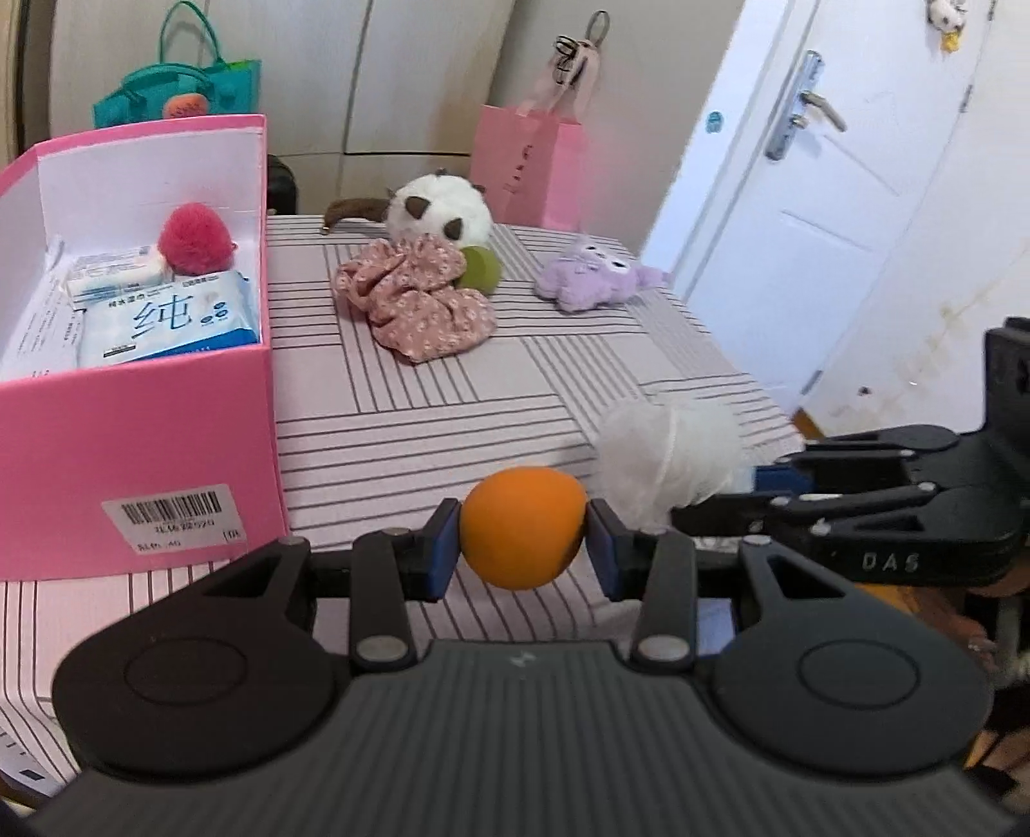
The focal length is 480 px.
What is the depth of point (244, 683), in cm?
4.7
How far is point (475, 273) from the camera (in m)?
0.343
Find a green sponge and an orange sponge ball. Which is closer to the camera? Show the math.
Green sponge: at (481, 274), depth ≈ 34.5 cm
Orange sponge ball: at (523, 516), depth ≈ 13.4 cm
Comparison: 13.4 < 34.5
Closer: orange sponge ball
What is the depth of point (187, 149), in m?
0.256
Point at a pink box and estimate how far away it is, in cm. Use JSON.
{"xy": [169, 437], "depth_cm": 11.0}
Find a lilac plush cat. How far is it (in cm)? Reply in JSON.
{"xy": [588, 277], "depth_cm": 38.5}
